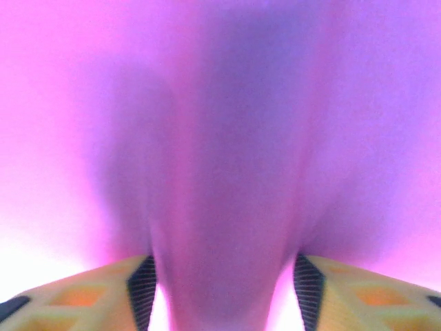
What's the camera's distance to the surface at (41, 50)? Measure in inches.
2.7 in.
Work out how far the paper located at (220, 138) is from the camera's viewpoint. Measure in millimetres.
72 mm.
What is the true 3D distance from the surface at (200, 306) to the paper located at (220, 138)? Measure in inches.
2.4 in.
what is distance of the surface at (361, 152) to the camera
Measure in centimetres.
7.5 cm.
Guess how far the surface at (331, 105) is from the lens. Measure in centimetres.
7.0 cm.
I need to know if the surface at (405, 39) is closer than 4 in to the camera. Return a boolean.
True
